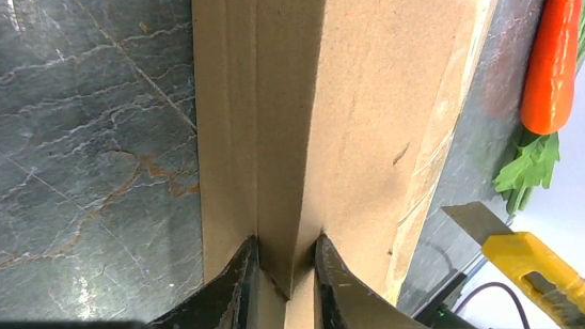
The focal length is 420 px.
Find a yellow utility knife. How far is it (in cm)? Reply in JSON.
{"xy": [576, 306], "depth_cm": 14.3}
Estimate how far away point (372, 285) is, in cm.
18.5
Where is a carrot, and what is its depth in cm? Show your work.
Pixel: (550, 80)
Edges: (533, 43), (576, 51)
Size in the image = sqrt((576 - 533)^2 + (51 - 43)^2) = 44 px
Physical size ≈ 3.5 cm
Distance from the camera = focal length * physical size / size in the image = 420 * 3.5 / 44 = 33.4 cm
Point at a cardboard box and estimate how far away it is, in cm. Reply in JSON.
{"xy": [336, 46], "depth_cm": 9.3}
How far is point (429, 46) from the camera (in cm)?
12.4
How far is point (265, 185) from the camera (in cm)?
12.1
